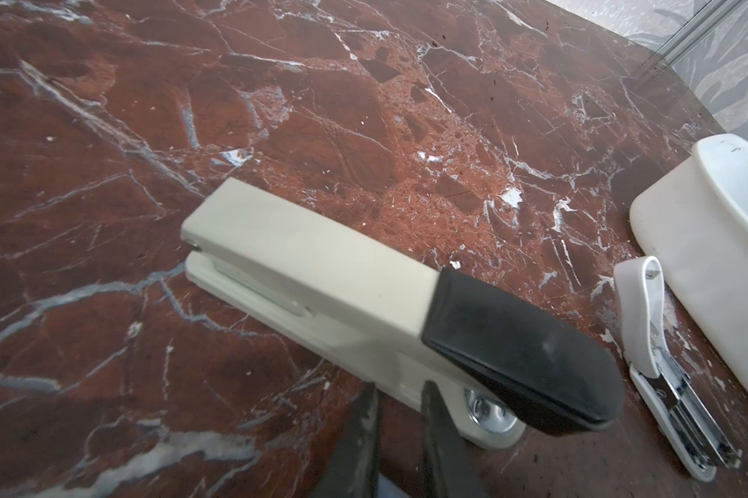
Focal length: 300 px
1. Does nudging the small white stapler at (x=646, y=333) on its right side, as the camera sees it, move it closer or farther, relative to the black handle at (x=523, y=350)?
Closer.
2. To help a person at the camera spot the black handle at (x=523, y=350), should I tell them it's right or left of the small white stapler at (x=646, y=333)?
Left.
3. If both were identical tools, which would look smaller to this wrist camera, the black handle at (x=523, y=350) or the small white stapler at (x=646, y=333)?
The small white stapler.
